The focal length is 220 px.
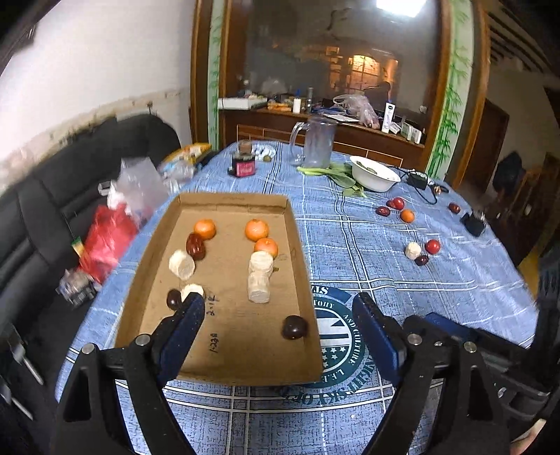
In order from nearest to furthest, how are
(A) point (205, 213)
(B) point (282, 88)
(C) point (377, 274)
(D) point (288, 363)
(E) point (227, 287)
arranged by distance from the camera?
(D) point (288, 363)
(E) point (227, 287)
(C) point (377, 274)
(A) point (205, 213)
(B) point (282, 88)

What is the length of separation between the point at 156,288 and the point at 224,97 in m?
1.27

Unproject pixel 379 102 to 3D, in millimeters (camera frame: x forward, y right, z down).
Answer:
(950, 567, -752)

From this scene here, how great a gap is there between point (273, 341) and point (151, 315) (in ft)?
0.49

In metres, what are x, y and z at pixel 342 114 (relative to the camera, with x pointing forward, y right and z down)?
(1.030, 0.357, -0.680)

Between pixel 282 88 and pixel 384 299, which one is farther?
pixel 282 88

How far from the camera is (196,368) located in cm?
17.9

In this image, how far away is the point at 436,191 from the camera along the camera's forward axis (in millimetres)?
582

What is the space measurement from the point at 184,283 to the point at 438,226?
21.70 inches

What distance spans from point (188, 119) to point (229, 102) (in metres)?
0.62

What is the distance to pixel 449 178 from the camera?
3.156 ft

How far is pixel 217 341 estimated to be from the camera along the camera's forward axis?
206 mm

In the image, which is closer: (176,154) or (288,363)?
(288,363)

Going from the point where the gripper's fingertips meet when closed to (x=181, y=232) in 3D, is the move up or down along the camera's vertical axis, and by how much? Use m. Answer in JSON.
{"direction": "up", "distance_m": 0.040}

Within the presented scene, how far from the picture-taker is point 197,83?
43.71 inches

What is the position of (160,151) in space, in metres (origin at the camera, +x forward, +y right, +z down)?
(1.061, -0.698, -0.495)

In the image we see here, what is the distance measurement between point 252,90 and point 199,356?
1491mm

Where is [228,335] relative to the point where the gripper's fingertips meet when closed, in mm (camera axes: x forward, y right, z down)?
(82, -55, 74)

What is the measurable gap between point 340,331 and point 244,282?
135 millimetres

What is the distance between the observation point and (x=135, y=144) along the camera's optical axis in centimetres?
90.2

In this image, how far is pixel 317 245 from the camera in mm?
341

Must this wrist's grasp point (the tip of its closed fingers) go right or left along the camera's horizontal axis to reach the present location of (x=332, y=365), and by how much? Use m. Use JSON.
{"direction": "right", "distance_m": 0.058}

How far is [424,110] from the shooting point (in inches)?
33.21

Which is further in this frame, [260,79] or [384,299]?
[260,79]

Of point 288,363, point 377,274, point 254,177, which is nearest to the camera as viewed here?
point 288,363

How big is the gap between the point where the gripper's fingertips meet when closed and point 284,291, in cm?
14.3

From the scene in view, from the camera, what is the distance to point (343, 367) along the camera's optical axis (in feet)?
0.64
